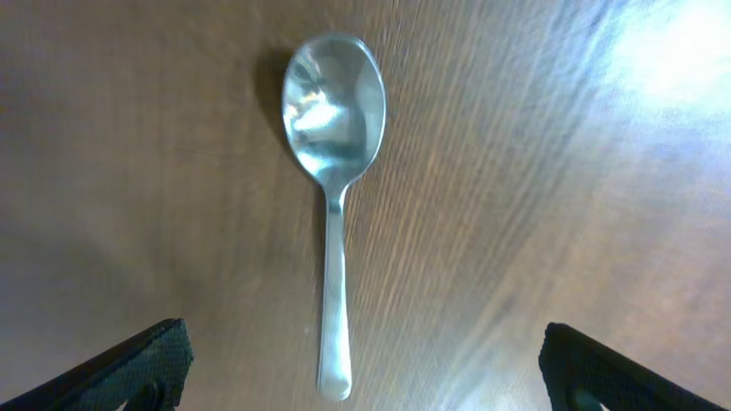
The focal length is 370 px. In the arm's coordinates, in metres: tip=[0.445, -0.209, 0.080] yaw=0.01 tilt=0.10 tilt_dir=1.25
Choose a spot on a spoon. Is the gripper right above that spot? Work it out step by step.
Spoon: at (334, 93)
Where the gripper would land: (357, 218)
Gap right in the picture ≈ -0.008 m
Gap up in the picture ≈ 0.058 m
Picture right, in the arm's axes = (cos(yaw), sin(yaw)) = (cos(0.01), sin(0.01)) = (1.000, 0.010)
Picture up, in the arm's axes = (-sin(yaw), cos(yaw)) = (-0.010, 1.000)
Move = gap right × picture right + gap up × picture up = -0.008 × (1.000, 0.010) + 0.058 × (-0.010, 1.000) = (-0.009, 0.058) m
New position = tip + move = (0.445, -0.209) + (-0.009, 0.058) = (0.436, -0.151) m
Length of the move = √((-0.009)² + 0.058²) = 0.059 m
Lined up (within 0.02 m)? 0.059 ≥ 0.02, so no
